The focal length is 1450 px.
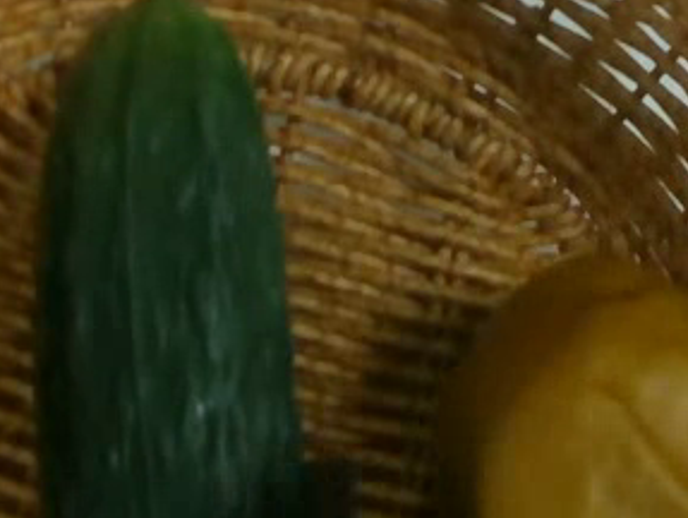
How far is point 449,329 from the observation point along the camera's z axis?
0.232 metres

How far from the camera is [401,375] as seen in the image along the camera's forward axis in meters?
0.231

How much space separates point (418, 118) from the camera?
0.771 feet

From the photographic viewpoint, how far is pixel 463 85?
0.234 meters

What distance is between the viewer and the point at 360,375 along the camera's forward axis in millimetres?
231

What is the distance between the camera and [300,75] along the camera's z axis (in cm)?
23.3

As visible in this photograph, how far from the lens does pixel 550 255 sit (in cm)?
23.5

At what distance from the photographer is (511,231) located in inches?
9.31

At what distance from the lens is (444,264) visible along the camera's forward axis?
23.4cm
